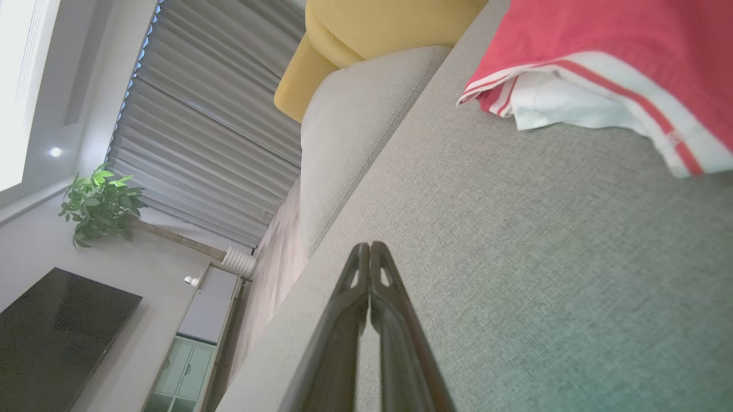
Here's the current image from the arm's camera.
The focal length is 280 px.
the dark screen at 57,337 camera distance	1.90 meters
farther target (the spot at pixel 669,185, the spot at pixel 109,132)	The spot at pixel 109,132
the leafy plant at 101,209 camera depth	2.66 meters
the spot at pixel 665,179 camera distance	0.11 meters
